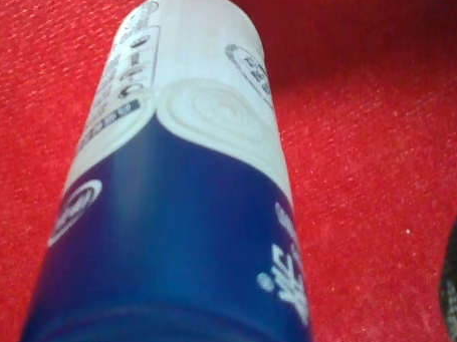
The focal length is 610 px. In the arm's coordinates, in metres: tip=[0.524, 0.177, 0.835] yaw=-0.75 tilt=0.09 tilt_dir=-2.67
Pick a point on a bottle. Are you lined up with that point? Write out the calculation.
Bottle: at (173, 251)
Going straight down, the gripper lands at: (196, 59)
Gap right in the image ≈ -0.003 m
Gap up in the image ≈ 0.024 m (measured in the arm's xy plane; from this camera angle, the point appears below the landing spot)
Image right, in the arm's axes = (cos(yaw), sin(yaw)) = (cos(-0.75), sin(-0.75)) = (0.732, -0.682)
Image up, in the arm's axes = (-sin(yaw), cos(yaw)) = (0.682, 0.732)
Move = gap right · image right + gap up · image up = -0.003 · (0.732, -0.682) + 0.024 · (0.682, 0.732) = (0.014, 0.020) m
New position = tip + move = (0.524, 0.177) + (0.014, 0.020) = (0.538, 0.197) m
Length of the move = √(0.014² + 0.020²) = 0.024 m
Lined up (within 0.02 m)? 0.024 ≥ 0.02, so no
